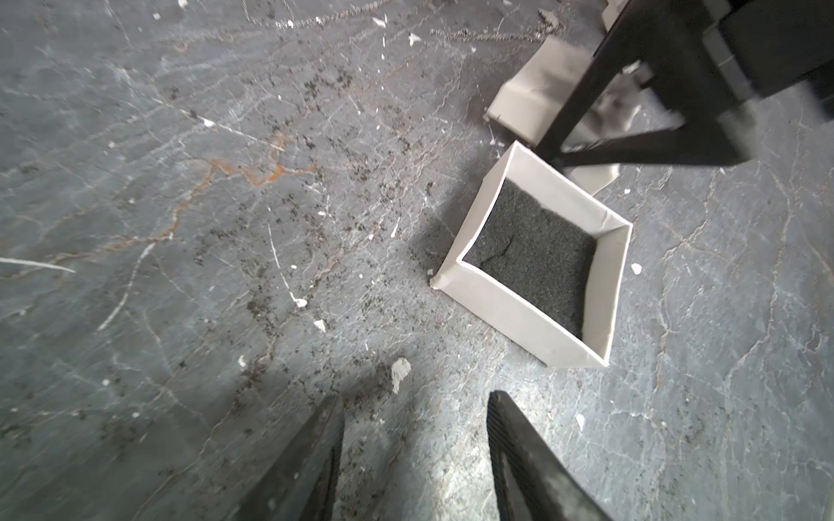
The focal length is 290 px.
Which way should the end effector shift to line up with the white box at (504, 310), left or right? right
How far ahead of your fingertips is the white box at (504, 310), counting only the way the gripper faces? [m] 0.036 meters ahead.
